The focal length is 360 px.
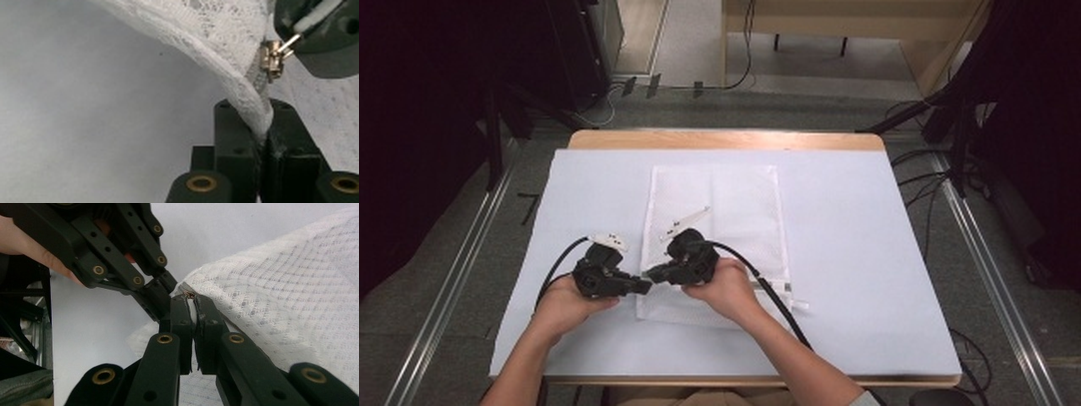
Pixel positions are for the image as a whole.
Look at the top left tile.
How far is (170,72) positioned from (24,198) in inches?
2.31

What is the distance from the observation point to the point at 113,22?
4.94 inches

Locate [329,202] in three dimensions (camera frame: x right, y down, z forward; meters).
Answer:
(0.026, 0.017, 0.060)

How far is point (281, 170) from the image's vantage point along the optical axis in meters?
0.07

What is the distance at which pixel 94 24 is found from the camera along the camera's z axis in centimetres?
12.4

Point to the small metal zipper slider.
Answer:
(274, 57)

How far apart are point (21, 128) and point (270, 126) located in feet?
0.23

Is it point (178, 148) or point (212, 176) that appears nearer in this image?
point (212, 176)

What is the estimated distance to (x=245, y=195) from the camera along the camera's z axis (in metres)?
0.07

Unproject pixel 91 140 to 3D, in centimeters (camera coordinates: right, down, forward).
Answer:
(-2.6, 1.2, 11.2)

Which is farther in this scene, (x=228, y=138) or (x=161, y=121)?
(x=161, y=121)

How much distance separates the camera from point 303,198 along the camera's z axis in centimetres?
7.2

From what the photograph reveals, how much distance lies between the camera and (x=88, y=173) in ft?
0.36

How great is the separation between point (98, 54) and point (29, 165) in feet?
0.13

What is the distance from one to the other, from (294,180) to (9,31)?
9.5 centimetres

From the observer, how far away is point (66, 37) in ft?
0.39

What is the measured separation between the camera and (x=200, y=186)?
72 millimetres

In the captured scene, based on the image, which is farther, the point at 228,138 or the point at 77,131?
the point at 77,131
